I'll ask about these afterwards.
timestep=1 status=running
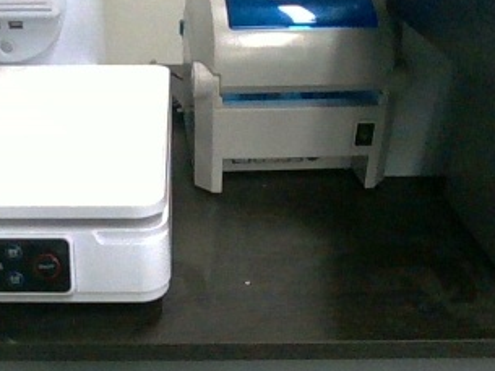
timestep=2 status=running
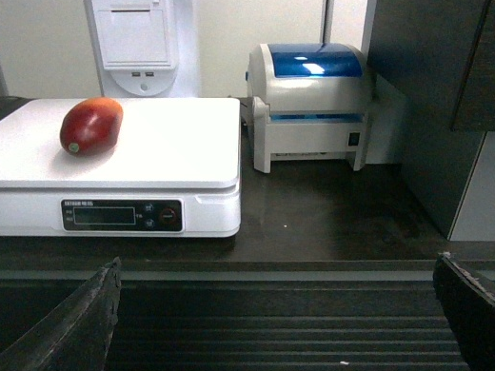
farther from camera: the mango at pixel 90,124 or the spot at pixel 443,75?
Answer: the mango at pixel 90,124
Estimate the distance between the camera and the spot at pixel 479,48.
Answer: approximately 30 cm
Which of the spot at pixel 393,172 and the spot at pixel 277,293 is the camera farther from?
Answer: the spot at pixel 393,172
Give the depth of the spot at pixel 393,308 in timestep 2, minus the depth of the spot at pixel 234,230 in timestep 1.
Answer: -8 cm
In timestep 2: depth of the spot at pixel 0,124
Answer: approximately 54 cm
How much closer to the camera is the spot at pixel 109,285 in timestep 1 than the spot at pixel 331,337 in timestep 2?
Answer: 7 cm
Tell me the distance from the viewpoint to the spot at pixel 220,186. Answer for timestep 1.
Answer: approximately 60 cm
